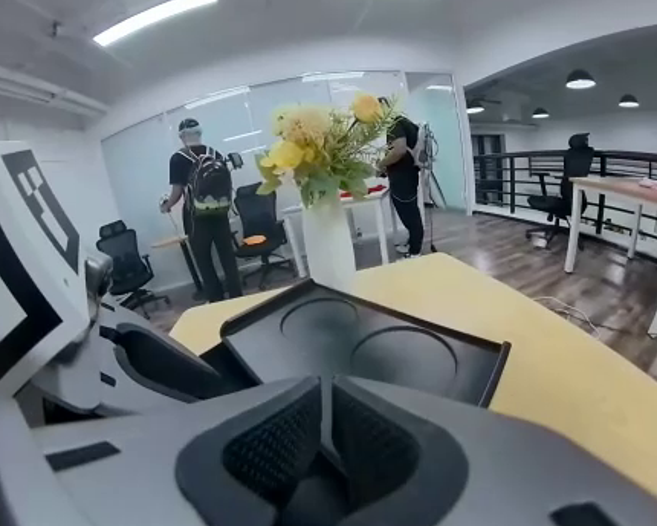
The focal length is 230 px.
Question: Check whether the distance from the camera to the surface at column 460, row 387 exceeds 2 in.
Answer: yes

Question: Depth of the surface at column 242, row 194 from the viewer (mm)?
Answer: about 2547 mm

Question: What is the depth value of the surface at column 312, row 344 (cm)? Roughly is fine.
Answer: about 20 cm

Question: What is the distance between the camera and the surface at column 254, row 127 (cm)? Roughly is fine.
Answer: about 270 cm

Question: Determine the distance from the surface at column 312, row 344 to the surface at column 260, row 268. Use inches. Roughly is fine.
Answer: about 114 in

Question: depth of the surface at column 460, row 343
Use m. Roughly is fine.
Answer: about 0.16 m

